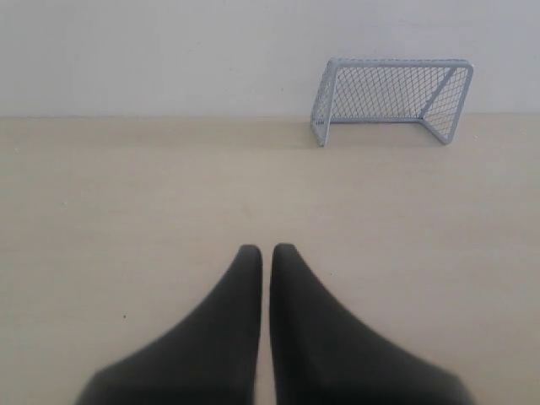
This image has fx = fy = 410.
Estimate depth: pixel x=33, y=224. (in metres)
0.426 metres

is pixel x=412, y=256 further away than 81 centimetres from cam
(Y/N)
N

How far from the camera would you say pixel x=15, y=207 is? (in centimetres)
44.9 centimetres

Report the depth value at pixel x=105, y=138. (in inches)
23.6 inches

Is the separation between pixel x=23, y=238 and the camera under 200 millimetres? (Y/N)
N

